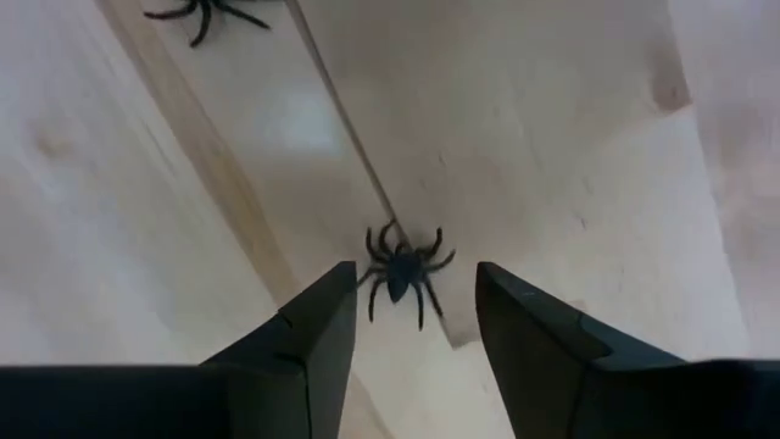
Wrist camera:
Query: Does the black spider at (250, 18) come before or after the image centre in a left-to-right scan?
[1] before [2] after
Result: [1]
Query: Plotting raw top-origin pixel (x, y) centers on a standard y-up chart, which point sits nearer the chart's bottom, the dark spider at (402, 267) or the black spider at (250, 18)?
[1] the black spider [2] the dark spider
Result: [1]
Query: From the camera's angle, does the dark spider at (402, 267) head right if it's pushed away from the black spider at (250, 18)?
[1] yes [2] no
Result: [1]
